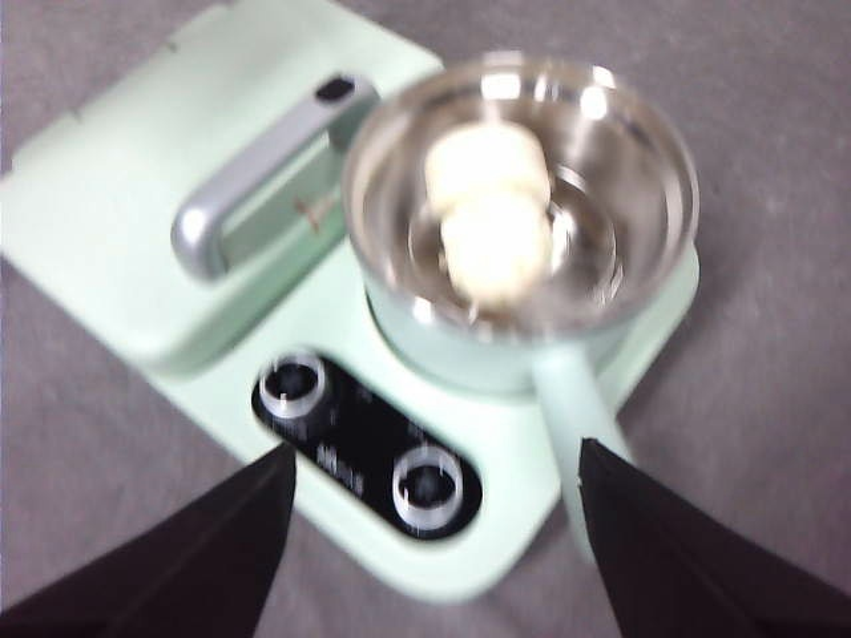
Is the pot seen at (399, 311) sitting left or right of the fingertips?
left
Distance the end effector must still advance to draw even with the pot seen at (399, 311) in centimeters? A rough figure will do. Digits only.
14
